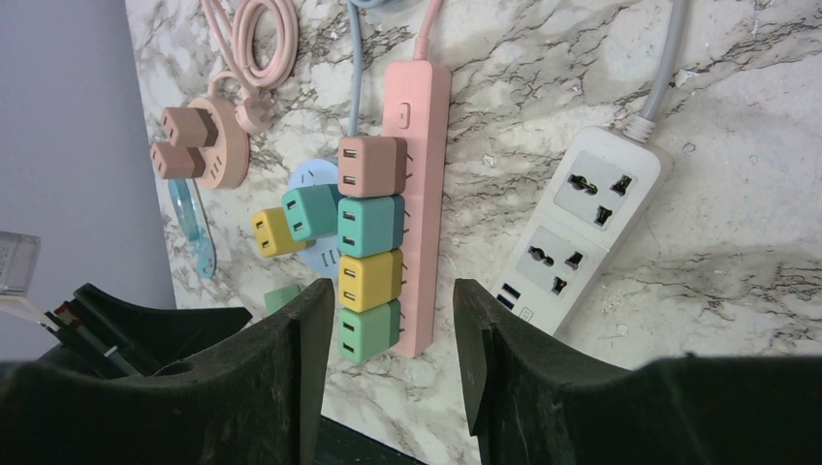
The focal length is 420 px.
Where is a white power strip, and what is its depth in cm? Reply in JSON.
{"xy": [606, 181], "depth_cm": 22.4}
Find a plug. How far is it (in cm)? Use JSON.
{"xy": [372, 155], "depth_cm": 28.1}
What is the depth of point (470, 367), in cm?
11.6
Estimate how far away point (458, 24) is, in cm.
29.7
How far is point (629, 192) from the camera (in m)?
0.22
